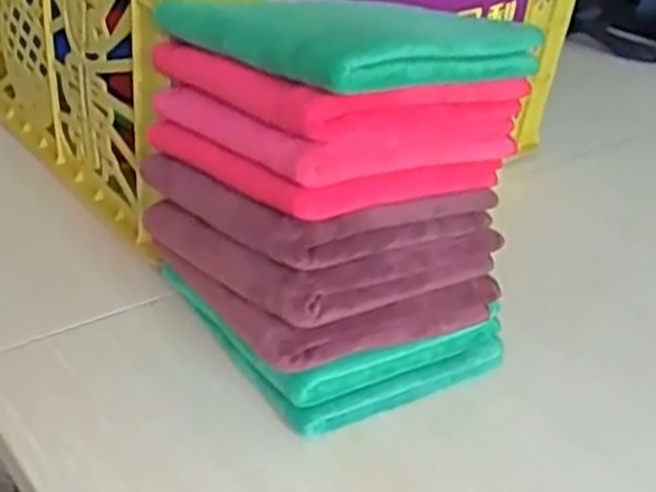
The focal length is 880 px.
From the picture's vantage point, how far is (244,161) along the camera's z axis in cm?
50.8

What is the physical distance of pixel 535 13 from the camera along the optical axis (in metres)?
0.85

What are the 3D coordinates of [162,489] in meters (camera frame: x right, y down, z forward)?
(-0.093, 0.136, 0.489)

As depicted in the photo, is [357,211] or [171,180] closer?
[357,211]

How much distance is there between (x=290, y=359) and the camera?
492 mm

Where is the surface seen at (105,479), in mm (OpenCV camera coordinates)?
(-126, 132, 493)

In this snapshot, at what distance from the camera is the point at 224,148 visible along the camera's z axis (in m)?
0.52

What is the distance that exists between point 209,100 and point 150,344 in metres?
0.17

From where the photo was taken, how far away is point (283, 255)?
0.48 m

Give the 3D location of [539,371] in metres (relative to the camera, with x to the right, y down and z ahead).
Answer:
(0.144, 0.086, 0.603)

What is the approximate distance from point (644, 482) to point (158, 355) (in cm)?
30.9

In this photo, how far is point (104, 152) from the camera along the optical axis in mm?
703

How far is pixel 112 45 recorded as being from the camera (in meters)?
0.64

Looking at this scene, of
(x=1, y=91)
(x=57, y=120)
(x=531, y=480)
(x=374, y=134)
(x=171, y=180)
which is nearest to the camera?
(x=374, y=134)

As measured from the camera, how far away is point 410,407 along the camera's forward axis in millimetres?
564

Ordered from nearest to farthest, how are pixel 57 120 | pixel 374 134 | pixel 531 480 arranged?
pixel 374 134, pixel 531 480, pixel 57 120

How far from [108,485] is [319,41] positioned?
0.887 ft

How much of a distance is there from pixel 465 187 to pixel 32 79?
0.45 metres

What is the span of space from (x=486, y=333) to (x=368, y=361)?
0.10 m

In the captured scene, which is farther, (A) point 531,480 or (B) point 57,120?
(B) point 57,120

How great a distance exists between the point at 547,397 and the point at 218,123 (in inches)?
10.95

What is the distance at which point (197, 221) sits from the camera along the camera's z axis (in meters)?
0.55

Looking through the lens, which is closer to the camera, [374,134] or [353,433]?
[374,134]
